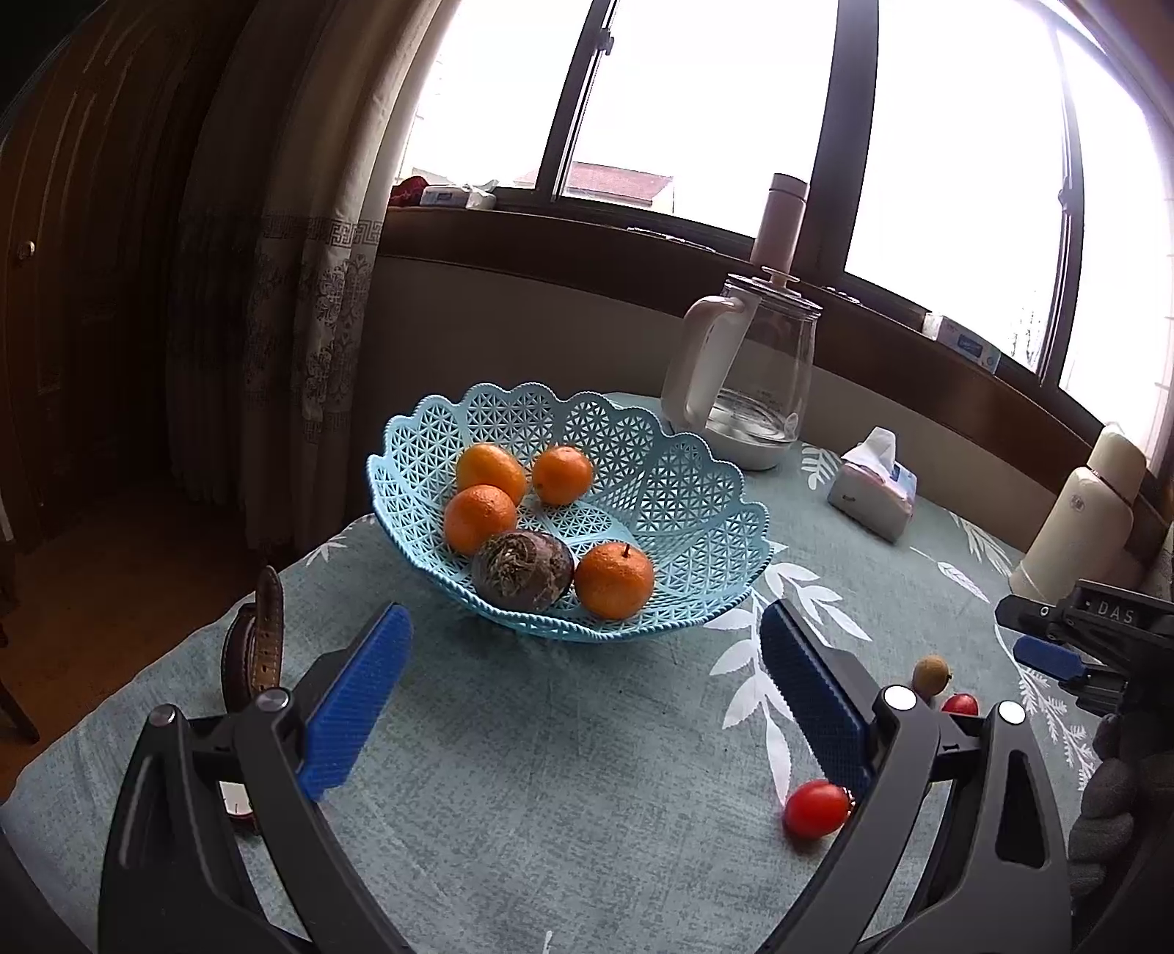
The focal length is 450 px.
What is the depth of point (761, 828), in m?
0.13
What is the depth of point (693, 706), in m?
0.19
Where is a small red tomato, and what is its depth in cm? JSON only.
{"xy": [817, 809], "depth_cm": 12.5}
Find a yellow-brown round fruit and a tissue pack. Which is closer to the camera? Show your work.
Yellow-brown round fruit: at (491, 465), depth ≈ 25.5 cm
Tissue pack: at (874, 488), depth ≈ 38.9 cm
Comparison: 25.5 < 38.9
Closer: yellow-brown round fruit
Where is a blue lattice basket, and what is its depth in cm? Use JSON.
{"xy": [662, 494], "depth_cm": 30.7}
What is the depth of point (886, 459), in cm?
43.6
